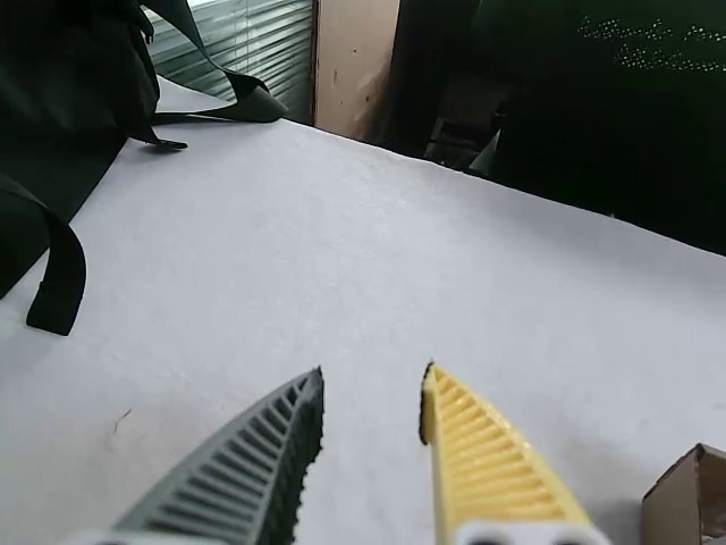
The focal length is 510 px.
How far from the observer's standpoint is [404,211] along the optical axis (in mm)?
420

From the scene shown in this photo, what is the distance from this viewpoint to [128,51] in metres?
0.41

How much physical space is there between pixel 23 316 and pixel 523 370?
29.3cm

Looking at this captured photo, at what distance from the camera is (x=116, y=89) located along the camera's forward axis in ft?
1.35

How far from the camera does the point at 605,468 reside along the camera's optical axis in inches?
10.45

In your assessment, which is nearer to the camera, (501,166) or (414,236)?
(414,236)

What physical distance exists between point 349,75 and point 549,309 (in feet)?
2.88

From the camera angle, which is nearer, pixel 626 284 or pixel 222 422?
pixel 222 422

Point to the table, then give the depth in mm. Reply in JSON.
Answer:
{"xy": [342, 250], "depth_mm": 374}

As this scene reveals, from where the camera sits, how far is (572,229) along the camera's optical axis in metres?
0.43

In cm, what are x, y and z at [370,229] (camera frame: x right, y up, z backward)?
(0.5, 3.4, -39.5)

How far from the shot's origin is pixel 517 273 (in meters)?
0.38

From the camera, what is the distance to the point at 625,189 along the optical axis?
0.53 meters

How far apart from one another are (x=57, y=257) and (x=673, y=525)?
343 millimetres

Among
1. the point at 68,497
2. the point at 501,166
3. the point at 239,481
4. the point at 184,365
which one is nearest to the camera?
the point at 239,481

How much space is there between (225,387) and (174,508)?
199 mm

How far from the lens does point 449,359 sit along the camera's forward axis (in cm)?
30.7

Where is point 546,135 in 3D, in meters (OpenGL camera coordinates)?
(0.191, 0.145, -0.540)
